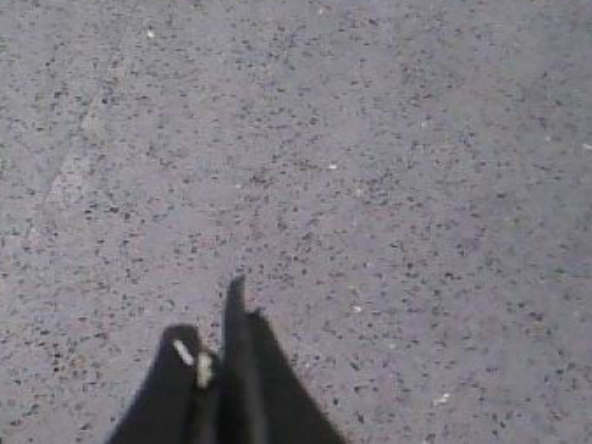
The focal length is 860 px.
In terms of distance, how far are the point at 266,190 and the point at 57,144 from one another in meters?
0.093

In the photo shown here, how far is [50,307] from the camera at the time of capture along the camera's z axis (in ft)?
1.033

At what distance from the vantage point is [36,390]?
29.4 cm

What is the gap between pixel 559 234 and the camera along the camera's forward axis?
372mm

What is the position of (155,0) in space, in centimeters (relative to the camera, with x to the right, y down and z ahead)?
(-7.3, -11.6, 44.3)

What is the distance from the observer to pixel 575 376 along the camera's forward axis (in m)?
0.328

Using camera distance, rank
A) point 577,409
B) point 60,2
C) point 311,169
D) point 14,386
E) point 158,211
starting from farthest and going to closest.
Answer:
point 60,2 > point 311,169 > point 158,211 > point 577,409 > point 14,386

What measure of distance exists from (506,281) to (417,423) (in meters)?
0.076

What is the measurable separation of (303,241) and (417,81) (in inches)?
4.73

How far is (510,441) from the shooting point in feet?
1.011

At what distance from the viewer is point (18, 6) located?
0.427m

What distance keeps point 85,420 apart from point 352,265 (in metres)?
0.118

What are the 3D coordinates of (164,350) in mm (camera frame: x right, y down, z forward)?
(-16, 16, 106)

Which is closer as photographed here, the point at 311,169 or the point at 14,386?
the point at 14,386

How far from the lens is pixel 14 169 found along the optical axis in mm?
355

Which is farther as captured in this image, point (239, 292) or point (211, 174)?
point (211, 174)

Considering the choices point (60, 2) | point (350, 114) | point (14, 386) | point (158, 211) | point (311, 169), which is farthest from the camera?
point (60, 2)

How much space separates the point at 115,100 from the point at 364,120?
0.115 meters

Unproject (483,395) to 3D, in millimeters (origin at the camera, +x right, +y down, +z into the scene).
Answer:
(64, 60, 317)

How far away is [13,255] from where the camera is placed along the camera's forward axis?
1.074 ft

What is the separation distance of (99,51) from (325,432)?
1.156 feet

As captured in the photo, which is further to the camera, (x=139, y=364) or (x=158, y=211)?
(x=158, y=211)

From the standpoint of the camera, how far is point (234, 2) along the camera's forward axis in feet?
1.474
